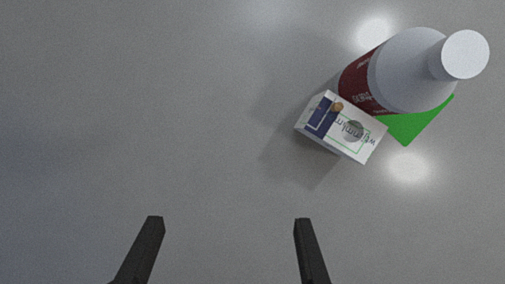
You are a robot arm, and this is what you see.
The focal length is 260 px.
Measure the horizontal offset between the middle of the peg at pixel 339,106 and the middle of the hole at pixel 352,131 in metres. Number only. 0.030
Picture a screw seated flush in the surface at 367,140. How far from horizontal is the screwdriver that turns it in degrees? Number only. 90
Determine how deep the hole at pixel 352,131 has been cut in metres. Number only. 0.013
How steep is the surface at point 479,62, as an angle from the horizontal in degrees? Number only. 0
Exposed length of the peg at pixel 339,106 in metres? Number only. 0.013
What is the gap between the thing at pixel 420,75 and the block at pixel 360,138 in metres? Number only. 0.005
